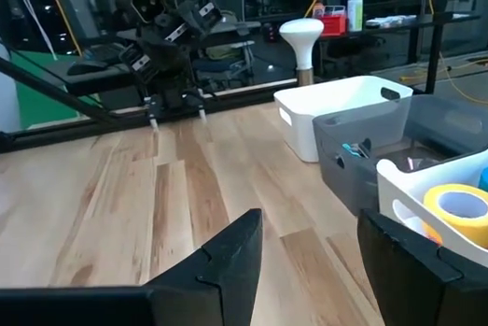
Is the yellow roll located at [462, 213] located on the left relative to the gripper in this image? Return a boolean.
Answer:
False
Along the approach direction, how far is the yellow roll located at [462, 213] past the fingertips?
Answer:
13.4 centimeters.
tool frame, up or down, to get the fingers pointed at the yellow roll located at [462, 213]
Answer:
Down.
